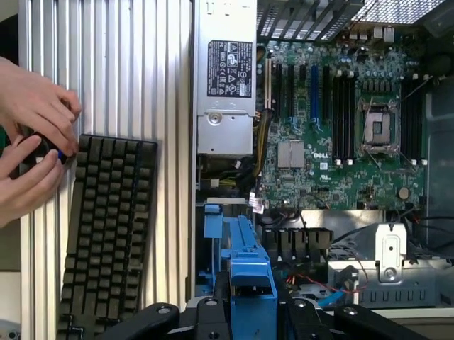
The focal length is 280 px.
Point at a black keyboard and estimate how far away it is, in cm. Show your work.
Position in the image: (112, 193)
Edges: (68, 236), (146, 245)
Apparent span = sqrt((146 - 68)**2 + (245 - 236)**2) = 79 px
Actual span ~ 12.3 cm
Distance = focal length * actual span / apparent span = 280 * 12.3 / 79 = 43.6 cm
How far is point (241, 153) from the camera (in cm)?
32.0
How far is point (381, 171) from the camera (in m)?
0.485
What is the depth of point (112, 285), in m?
0.445
